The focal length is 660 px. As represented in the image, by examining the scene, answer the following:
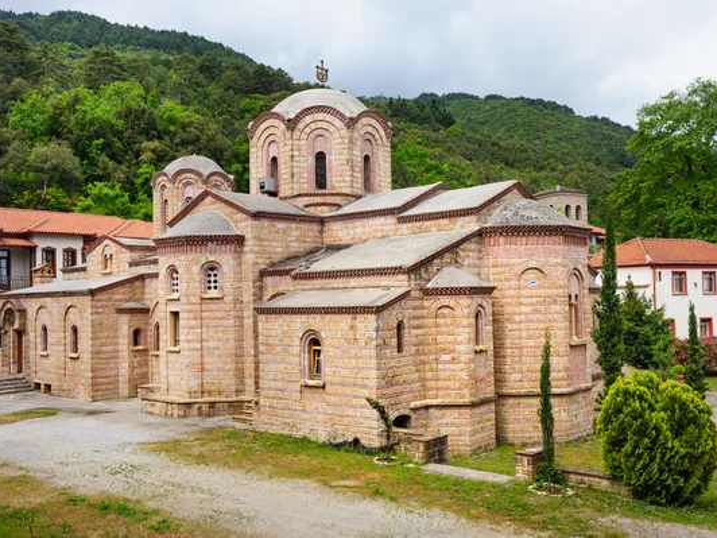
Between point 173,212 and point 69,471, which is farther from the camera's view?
point 173,212

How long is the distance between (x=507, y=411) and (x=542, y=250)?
4383 millimetres

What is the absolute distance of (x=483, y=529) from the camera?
10.4m

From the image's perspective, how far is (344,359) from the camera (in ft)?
52.8

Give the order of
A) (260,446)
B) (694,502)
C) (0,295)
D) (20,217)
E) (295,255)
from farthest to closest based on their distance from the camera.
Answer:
(20,217) > (0,295) > (295,255) > (260,446) > (694,502)

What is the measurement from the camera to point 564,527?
10391mm

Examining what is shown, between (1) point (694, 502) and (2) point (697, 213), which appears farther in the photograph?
(2) point (697, 213)

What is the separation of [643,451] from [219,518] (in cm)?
737

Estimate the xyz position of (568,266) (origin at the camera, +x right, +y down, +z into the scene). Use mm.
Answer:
(5619, -72, 17734)

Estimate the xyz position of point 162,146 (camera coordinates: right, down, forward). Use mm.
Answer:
(-16341, -10221, 55125)

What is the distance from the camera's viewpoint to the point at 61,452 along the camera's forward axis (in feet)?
50.6

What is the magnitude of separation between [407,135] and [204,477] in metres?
68.2

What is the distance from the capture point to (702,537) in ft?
33.2

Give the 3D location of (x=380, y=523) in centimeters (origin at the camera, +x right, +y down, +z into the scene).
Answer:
(36, 408, 1059)

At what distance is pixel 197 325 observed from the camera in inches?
794

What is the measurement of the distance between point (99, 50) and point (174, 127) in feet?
60.3

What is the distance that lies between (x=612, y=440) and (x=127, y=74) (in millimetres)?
68364

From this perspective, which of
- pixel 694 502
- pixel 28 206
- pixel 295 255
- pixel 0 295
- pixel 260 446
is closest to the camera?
pixel 694 502

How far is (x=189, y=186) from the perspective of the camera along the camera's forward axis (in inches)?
1135

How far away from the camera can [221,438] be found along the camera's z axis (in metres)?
16.8

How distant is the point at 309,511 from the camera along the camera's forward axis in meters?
11.2

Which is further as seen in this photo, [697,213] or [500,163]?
[500,163]

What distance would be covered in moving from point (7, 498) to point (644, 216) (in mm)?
40490
